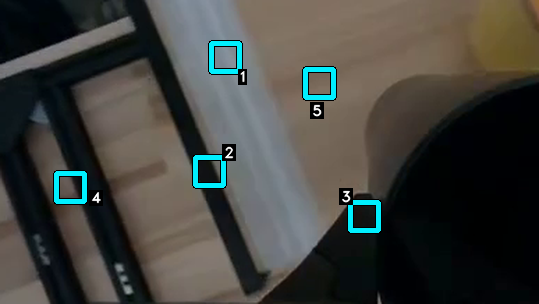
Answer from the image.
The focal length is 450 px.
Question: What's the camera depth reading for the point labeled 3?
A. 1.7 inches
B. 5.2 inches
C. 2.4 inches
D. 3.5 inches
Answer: D.

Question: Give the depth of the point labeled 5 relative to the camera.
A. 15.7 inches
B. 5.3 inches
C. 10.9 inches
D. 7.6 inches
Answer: C.

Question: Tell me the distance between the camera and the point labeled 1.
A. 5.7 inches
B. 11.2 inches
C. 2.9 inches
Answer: B.

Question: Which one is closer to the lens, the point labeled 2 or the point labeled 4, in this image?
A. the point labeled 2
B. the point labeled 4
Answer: A.

